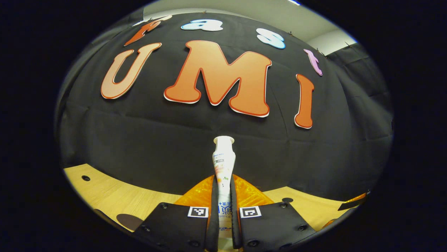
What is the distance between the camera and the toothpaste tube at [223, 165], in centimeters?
About 12.6 cm
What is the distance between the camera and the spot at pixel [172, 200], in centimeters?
About 29.5 cm
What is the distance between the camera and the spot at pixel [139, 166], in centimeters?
About 30.0 cm
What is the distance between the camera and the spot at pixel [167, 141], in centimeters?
About 33.7 cm
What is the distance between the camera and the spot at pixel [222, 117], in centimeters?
About 38.9 cm
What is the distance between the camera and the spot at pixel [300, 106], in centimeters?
About 48.1 cm
